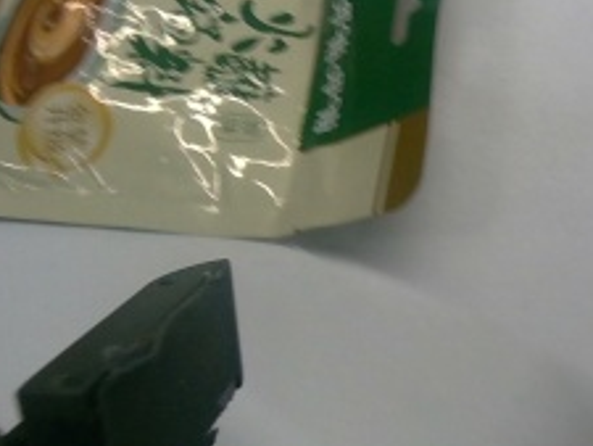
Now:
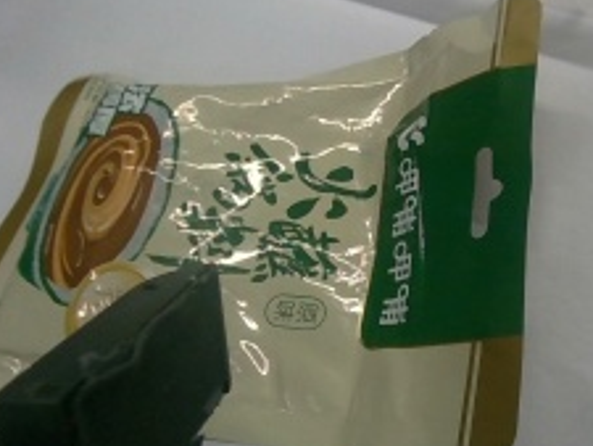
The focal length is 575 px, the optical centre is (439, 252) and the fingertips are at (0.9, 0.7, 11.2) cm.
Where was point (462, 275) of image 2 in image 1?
[383, 76]
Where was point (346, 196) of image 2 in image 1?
[287, 36]
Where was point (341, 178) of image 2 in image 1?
[282, 22]
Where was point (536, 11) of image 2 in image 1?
out of view
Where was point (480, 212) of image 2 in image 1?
[400, 24]
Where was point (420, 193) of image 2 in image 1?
[352, 23]
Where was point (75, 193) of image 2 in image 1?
[23, 26]
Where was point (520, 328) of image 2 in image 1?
[427, 101]
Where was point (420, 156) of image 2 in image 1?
out of view
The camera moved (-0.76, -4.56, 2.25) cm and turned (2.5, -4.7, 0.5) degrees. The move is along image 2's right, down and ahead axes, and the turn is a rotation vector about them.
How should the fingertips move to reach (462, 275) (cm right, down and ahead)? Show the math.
Same point in image 1: (383, 76)
Lens distortion: small
With the camera's turn undone = (383, 76) rotated by (-2.5, 4.7, -0.5) degrees = (429, 104)
Parallax in y = 104 - 275 = -171 px
Pixels from centre = 104 - 252 = -148 px
Depth = (focal length * move down - pixels from centre * move ahead) / parallax = (575 * (-4.56) - (-148) * 2.25) / (-171) = (-2622 - (-333)) / (-171) = -2289 / (-171) = 13.4 cm
Right of the camera = (x - centre x) * depth / focal length = (462 - 439) * 13.4 / 575 = 0.5 cm
Down from the camera = (y - centre y) * depth / focal length = (275 - 252) * 13.4 / 575 = 0.5 cm
From the fingertips = (right, down, depth) - fingertips = (0.5, 0.5, 13.4) - (0.9, 0.7, 11.2) = (-0.4, -0.2, 2.2) cm
Is that point where the fingertips would close? no
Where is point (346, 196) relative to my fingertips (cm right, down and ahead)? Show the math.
Same point in image 1: (287, 36)
Lens distortion: small
With the camera's turn undone = (287, 36) rotated by (-2.5, 4.7, -0.5) degrees = (337, 69)
Parallax in y = 69 - 196 = -127 px
Pixels from centre = 69 - 252 = -183 px
Depth = (focal length * move down - pixels from centre * move ahead) / parallax = (575 * (-4.56) - (-183) * 2.25) / (-127) = (-2622 - (-411.75)) / (-127) = -2210.25 / (-127) = 17.4 cm
Right of the camera = (x - centre x) * depth / focal length = (346 - 439) * 17.4 / 575 = -2.8 cm
Down from the camera = (y - centre y) * depth / focal length = (196 - 252) * 17.4 / 575 = -1.7 cm
From the fingertips = (right, down, depth) - fingertips = (-2.8, -1.7, 17.4) - (0.9, 0.7, 11.2) = (-3.7, -2.4, 6.2) cm
Is that point where the fingertips would close? no
